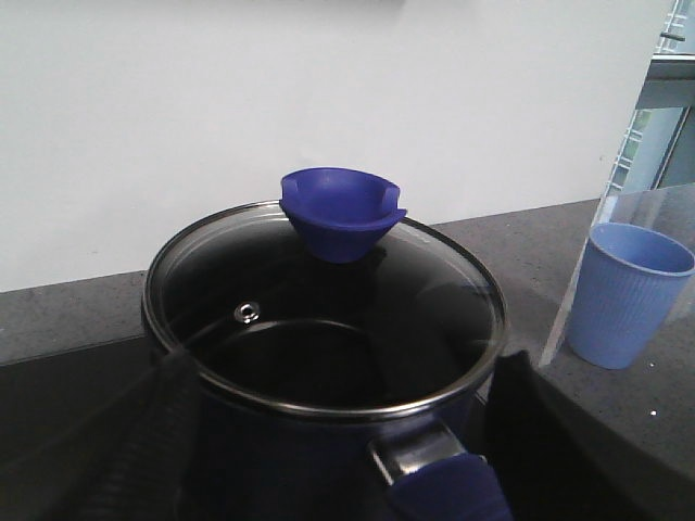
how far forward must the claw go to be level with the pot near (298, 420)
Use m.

0.055 m

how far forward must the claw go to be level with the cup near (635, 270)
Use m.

0.258 m

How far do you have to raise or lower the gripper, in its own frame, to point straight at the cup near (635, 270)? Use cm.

Down: 8.7 cm

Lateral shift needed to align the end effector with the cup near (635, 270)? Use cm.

Right: 21.2 cm

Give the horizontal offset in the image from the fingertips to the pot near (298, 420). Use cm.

Left: 1.6 cm

